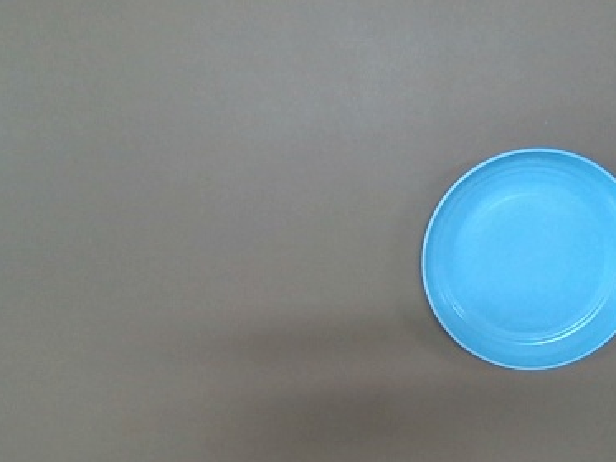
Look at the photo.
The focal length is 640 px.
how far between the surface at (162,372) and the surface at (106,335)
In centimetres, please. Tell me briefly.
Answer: Around 6.3 centimeters.
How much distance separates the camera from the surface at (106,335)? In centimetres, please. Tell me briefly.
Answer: Its depth is about 61.6 centimeters.
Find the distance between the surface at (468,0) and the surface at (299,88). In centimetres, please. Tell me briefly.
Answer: That's roughly 16.4 centimeters.
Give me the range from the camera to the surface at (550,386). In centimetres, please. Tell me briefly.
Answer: Approximately 57.4 centimeters.
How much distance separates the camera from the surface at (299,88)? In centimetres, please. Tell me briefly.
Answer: About 57.5 centimeters.
